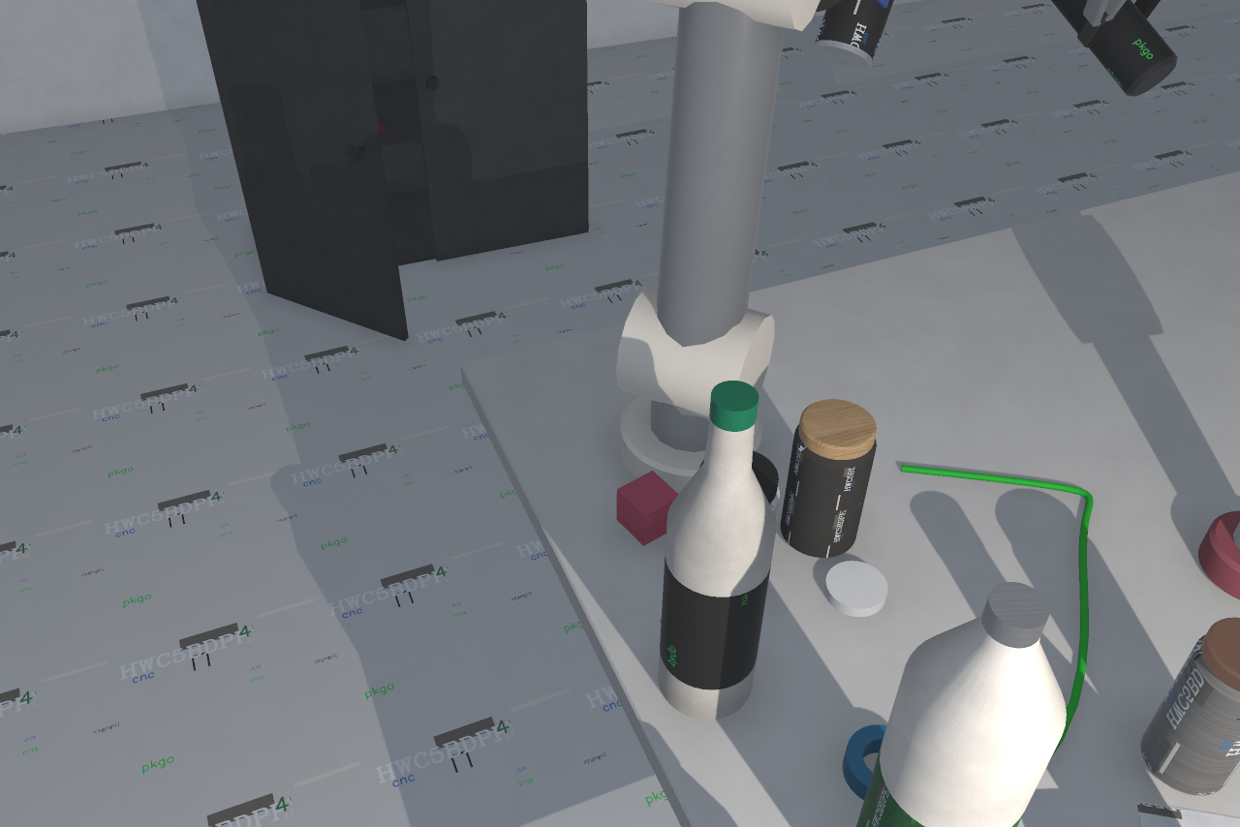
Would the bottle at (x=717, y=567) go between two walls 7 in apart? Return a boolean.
True
